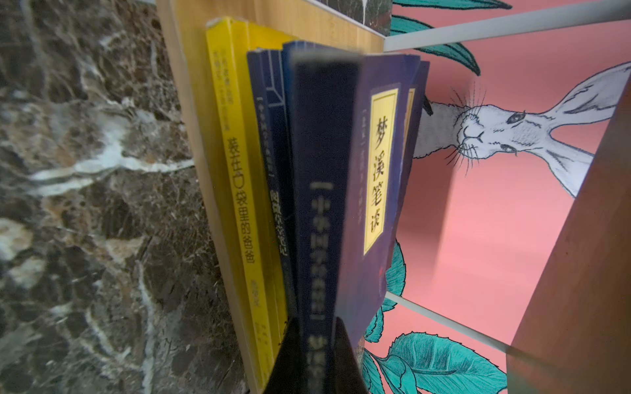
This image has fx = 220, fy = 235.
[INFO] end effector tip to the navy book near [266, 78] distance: 98 mm
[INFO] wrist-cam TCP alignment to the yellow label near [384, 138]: 40 mm right; 63 mm up
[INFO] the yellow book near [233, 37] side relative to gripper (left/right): Left
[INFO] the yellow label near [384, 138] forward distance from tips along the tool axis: 58 mm
